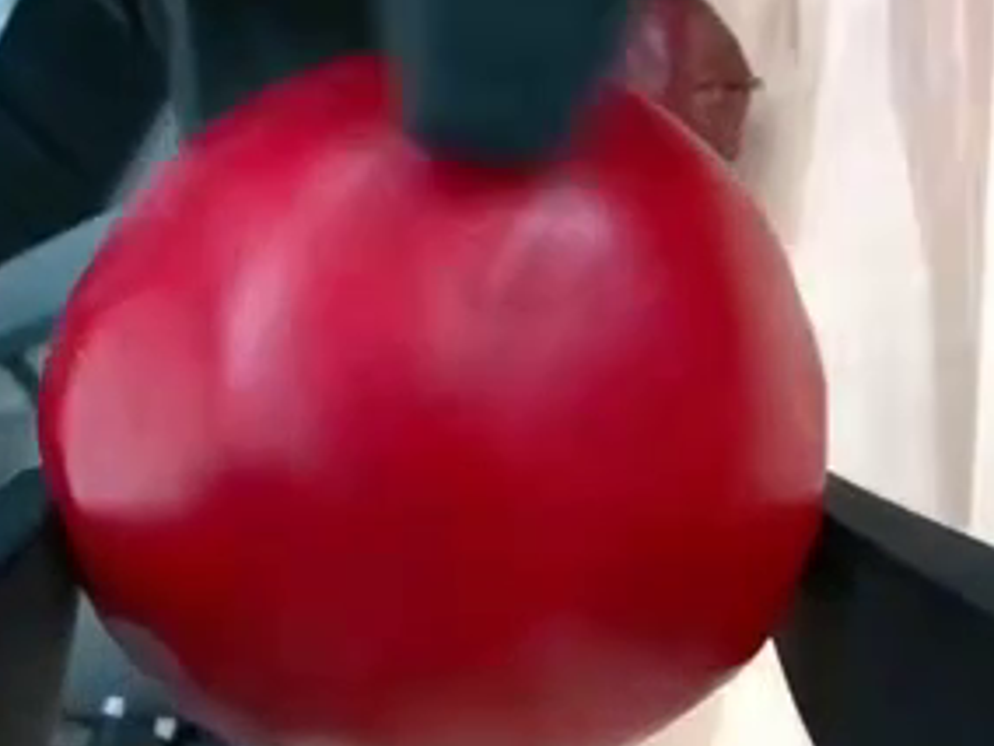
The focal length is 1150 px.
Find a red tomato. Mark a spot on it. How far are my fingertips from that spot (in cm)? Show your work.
Where the fingertips would meet: at (453, 532), depth ≈ 10.9 cm
Red tomato: at (435, 394), depth ≈ 7.7 cm
Ahead = object depth − fingertip depth = 7.7 − 10.9 = -3.2 cm
Right of the fingertips ≈ -0.4 cm
Down from the fingertips ≈ -1.5 cm
Total distance = √(ahead² + right² + down²) = √((-3.2)² + (-0.4)² + (-1.5)²) = 3.6 cm
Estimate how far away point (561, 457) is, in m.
0.078
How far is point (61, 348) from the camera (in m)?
0.094
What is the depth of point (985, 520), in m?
0.237
